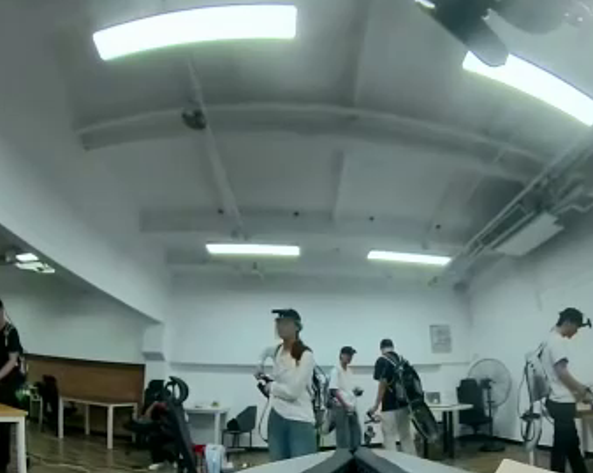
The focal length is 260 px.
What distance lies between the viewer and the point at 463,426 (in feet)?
10.180

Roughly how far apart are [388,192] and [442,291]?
260.3cm

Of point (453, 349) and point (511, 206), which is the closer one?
point (511, 206)

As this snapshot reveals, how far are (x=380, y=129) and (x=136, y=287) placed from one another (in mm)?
3800

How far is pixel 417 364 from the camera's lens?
393.9 cm

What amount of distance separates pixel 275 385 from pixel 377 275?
3.331m

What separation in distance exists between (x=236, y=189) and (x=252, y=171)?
377 millimetres

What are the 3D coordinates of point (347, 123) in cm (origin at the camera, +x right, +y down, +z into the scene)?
(47.5, -114.7, 269.7)

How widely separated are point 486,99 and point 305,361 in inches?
113.18

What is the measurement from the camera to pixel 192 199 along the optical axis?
12.329ft

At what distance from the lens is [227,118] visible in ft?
8.961

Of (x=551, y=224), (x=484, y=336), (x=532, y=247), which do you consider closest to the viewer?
(x=551, y=224)

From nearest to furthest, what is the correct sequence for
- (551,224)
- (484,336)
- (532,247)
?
(551,224) < (532,247) < (484,336)

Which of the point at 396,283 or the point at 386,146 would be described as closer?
the point at 386,146

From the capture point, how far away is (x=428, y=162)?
114.77 inches

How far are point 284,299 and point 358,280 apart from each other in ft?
4.587

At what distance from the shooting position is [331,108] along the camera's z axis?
243.9 cm

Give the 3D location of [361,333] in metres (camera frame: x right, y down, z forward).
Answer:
(1.111, 1.645, 4.266)

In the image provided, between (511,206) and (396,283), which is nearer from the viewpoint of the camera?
(511,206)

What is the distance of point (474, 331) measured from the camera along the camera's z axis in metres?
4.105

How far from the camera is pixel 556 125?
82.30 inches

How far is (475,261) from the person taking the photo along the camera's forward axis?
423.6 centimetres

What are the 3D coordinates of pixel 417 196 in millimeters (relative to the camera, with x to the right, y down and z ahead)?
(1557, -594, 3361)
